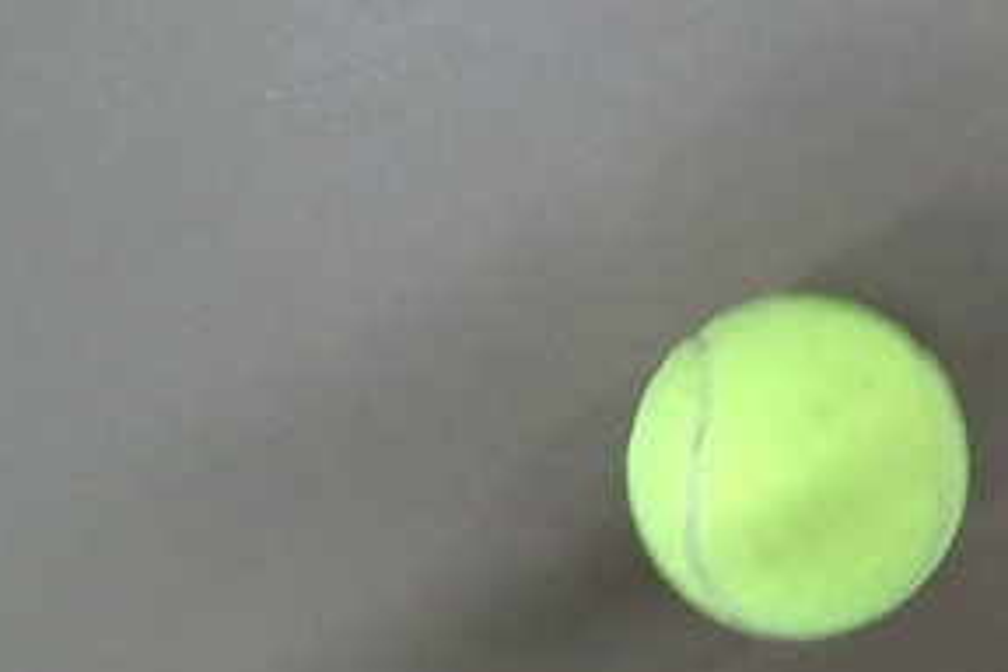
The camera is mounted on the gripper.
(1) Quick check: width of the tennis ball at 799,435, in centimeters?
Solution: 6.4 cm
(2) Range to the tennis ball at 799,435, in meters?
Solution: 0.243 m
